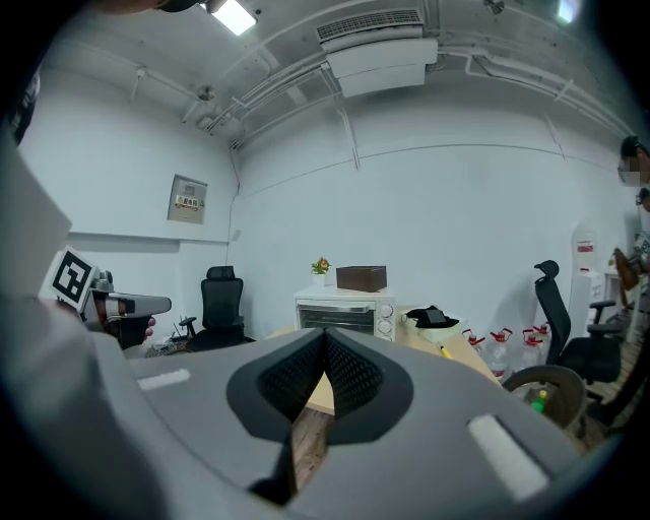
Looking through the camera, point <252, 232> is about 1.93 meters away.
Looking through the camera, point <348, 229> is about 1.40 meters away.
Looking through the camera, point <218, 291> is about 1.56 meters away.
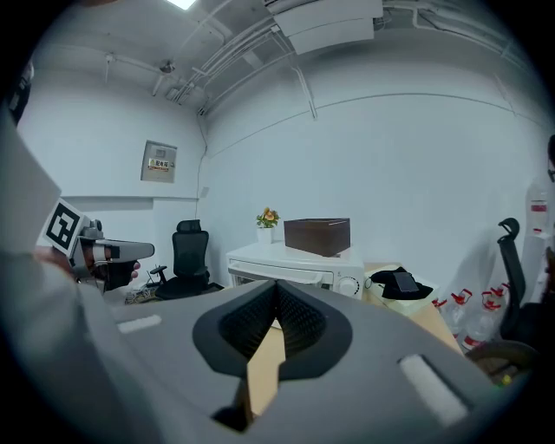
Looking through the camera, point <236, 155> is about 1.57 meters away.
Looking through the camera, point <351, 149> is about 0.91 meters away.
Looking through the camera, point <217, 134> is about 1.77 meters away.
